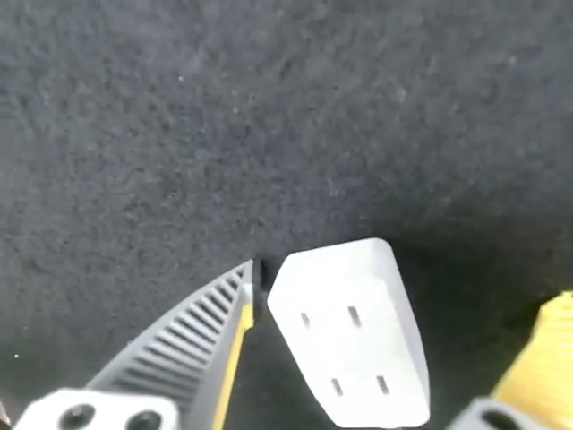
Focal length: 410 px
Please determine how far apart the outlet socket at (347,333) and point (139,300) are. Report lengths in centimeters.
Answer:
about 7.4 centimeters
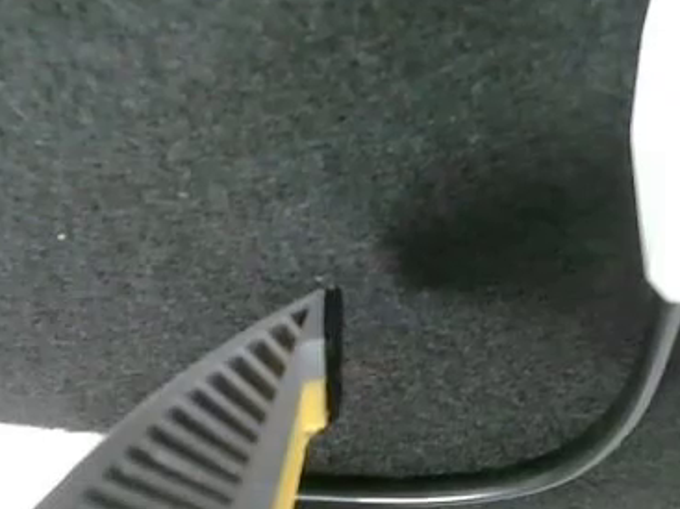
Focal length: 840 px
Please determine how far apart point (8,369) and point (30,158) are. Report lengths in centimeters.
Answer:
about 6.5 centimeters
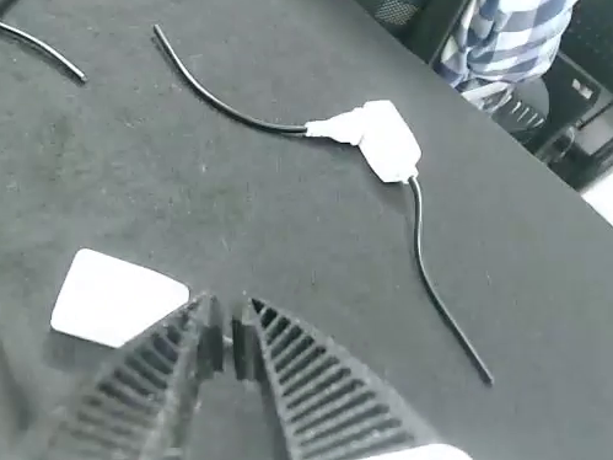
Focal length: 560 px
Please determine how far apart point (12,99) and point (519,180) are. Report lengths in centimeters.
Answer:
about 34.9 centimeters
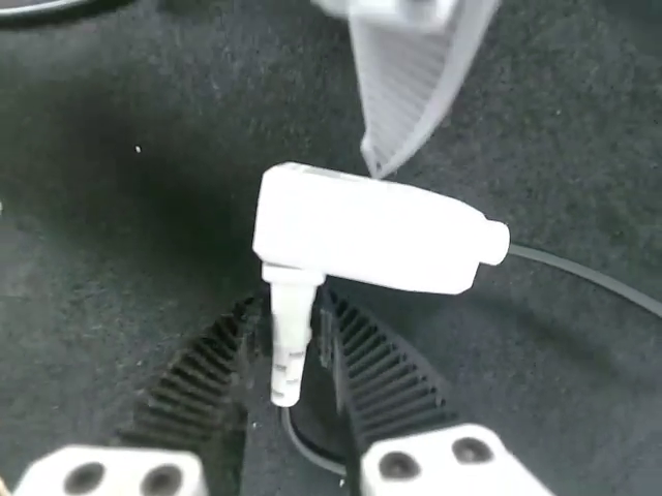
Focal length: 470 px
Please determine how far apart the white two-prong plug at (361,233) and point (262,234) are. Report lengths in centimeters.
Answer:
about 2.3 centimeters
